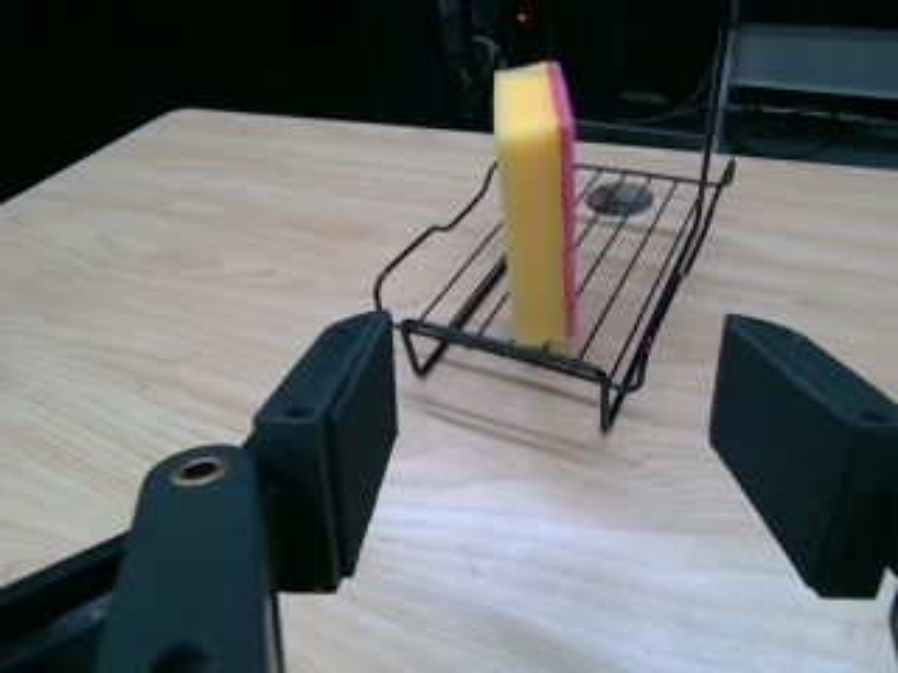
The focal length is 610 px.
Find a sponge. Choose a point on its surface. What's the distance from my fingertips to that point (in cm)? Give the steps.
Where the fingertips would meet: at (552, 371), depth ≈ 11.2 cm
Sponge: at (531, 107), depth ≈ 24.0 cm
Ahead = object depth − fingertip depth = 24.0 − 11.2 = 12.8 cm
Right of the fingertips ≈ 0.2 cm
Down from the fingertips ≈ -9.6 cm
Straight-line distance = √(ahead² + right² + down²) = √(12.8² + 0.2² + (-9.6)²) = 16.0 cm
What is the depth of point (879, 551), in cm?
7.2
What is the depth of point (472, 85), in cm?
181.8
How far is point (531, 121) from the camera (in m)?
0.23
